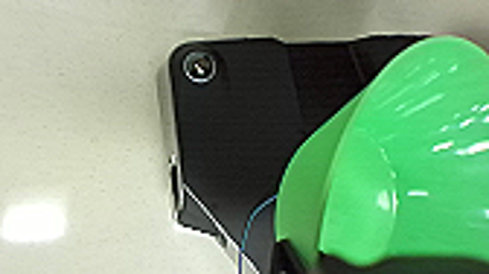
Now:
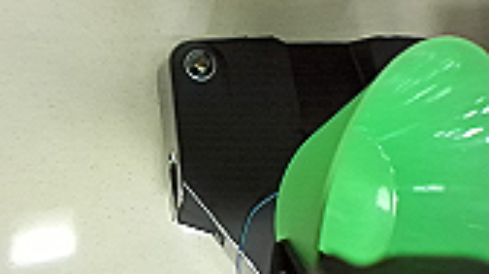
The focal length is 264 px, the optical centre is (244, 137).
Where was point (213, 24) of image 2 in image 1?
[217, 26]
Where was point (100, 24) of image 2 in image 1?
[105, 24]
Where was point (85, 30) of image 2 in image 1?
[90, 30]
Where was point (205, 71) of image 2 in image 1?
[204, 74]
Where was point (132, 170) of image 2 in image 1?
[132, 169]
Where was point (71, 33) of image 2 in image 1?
[76, 32]
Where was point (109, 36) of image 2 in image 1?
[113, 36]
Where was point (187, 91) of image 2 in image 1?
[187, 94]
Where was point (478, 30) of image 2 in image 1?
out of view
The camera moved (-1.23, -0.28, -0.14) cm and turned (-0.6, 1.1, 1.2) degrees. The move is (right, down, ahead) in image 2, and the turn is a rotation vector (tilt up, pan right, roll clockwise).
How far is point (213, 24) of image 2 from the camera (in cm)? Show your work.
Same point in image 1: (217, 26)
Lens distortion: small
Corrected for the turn = (217, 26) rotated by (0.6, -1.1, -1.2) degrees = (209, 23)
Shift in x = 209 - 213 = -4 px, too small to triangulate
Estimated depth ≈ 79.4 cm
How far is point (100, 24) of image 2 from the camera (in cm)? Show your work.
Same point in image 1: (105, 24)
Lens distortion: small
Corrected for the turn = (105, 24) rotated by (0.6, -1.1, -1.2) degrees = (95, 23)
Shift in x = 95 - 100 = -5 px, too small to triangulate
Estimated depth ≈ 72.1 cm
